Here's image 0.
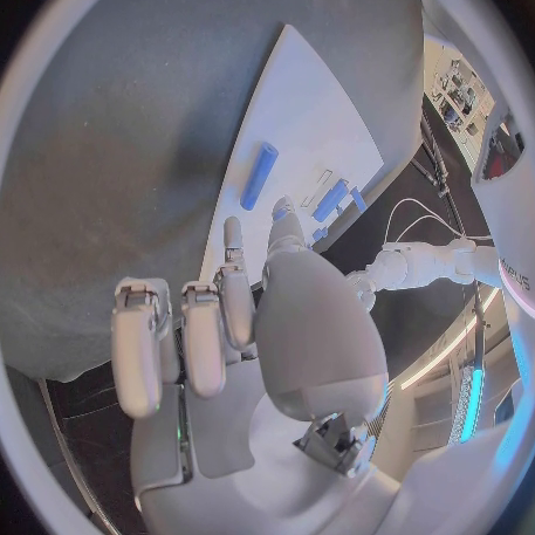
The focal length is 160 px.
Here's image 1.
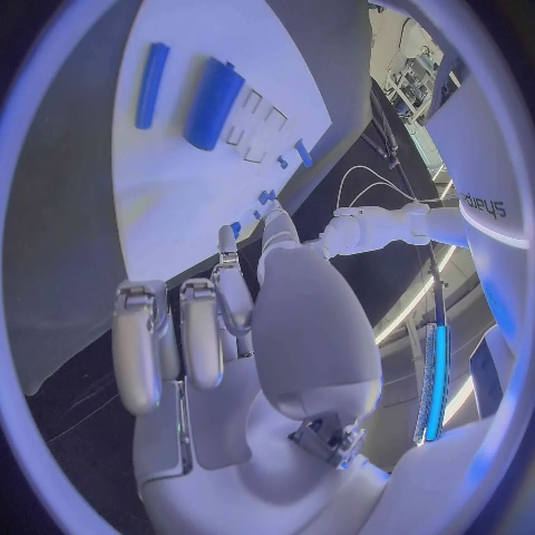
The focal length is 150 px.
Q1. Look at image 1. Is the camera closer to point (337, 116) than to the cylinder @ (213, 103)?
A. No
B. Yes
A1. A

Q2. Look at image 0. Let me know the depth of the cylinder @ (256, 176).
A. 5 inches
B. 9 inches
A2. A

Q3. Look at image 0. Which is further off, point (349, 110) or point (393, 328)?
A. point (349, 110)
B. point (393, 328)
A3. B

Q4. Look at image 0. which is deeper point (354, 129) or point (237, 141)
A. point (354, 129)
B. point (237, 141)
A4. A

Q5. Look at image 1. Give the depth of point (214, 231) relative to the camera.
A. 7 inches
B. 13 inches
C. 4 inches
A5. B

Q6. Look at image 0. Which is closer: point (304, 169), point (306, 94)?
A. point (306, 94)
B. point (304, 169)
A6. A

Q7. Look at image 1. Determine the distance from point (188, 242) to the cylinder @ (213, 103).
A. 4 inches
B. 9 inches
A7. B

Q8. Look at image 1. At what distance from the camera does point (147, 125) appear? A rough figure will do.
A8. 3 inches.

